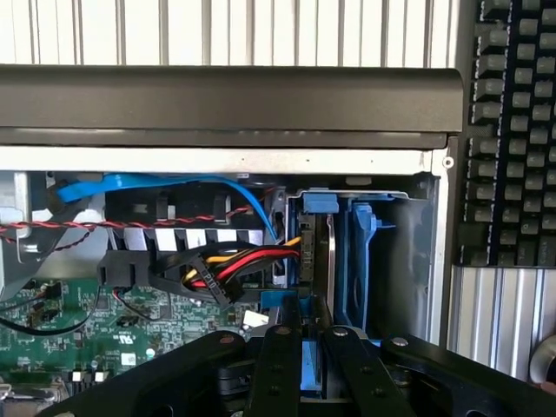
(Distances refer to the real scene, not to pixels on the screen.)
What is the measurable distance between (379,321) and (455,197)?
159 millimetres

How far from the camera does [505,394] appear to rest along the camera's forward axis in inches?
2.96

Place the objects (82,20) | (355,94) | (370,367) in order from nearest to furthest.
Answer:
(370,367), (355,94), (82,20)

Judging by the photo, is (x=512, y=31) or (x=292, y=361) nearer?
(x=292, y=361)

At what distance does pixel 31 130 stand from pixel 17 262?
0.449 ft

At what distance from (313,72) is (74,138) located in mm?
110

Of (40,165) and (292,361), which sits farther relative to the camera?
(40,165)

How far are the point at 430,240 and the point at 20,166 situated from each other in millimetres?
193

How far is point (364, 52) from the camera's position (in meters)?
0.315

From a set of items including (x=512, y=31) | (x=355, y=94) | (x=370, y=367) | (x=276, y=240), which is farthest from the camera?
(x=512, y=31)

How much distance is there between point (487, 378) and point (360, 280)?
121 mm

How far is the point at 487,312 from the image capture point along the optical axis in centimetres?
33.5

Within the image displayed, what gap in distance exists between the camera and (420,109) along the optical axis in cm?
14.7

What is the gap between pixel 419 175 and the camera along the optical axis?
0.515 feet

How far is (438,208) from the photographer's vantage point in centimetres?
15.4

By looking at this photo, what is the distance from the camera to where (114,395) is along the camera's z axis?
0.240ft

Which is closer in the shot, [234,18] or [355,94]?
[355,94]

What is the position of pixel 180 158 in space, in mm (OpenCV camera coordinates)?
(-43, -24, 151)

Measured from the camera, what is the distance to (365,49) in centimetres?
31.5

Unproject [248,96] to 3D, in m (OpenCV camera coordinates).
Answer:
(-0.013, -0.050, 0.147)

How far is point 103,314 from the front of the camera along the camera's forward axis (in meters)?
0.316

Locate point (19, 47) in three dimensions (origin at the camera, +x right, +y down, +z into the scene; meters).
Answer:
(-0.241, -0.154, 0.315)

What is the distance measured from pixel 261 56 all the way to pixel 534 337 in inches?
15.07
